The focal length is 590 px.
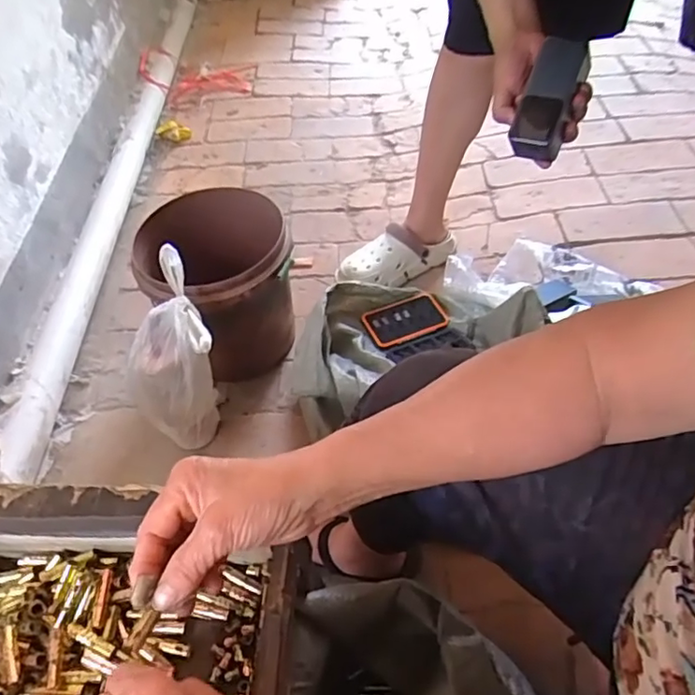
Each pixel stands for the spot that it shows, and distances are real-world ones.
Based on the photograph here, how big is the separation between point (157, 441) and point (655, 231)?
3.411ft

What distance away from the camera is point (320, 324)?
826 millimetres

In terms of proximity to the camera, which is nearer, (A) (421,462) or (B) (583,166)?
(A) (421,462)

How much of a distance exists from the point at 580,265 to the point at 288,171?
807 millimetres

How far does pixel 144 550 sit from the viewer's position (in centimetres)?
36.0

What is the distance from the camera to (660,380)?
0.352 meters

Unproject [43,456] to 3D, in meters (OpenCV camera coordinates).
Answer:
(-0.506, 0.182, 0.977)

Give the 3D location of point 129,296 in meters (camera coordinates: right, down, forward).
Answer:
(-0.466, -0.110, 1.261)

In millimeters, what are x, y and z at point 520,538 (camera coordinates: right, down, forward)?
(135, 149, 461)

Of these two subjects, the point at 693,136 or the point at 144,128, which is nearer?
the point at 693,136

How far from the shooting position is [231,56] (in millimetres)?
1948

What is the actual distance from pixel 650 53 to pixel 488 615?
5.381 feet

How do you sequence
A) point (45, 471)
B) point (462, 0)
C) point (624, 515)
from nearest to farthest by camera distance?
point (624, 515) < point (462, 0) < point (45, 471)

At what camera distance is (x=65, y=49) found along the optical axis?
1279mm

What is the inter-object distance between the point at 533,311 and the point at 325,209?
2.348 feet

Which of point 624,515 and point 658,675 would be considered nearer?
point 658,675

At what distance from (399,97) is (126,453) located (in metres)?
1.311

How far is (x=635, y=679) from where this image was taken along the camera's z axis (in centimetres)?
36.9

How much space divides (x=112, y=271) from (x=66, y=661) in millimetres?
1019

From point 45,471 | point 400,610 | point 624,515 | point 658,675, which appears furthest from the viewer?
point 45,471

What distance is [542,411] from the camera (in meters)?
0.381

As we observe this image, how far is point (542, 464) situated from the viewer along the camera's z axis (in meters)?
0.400

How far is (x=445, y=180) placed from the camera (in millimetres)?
1131
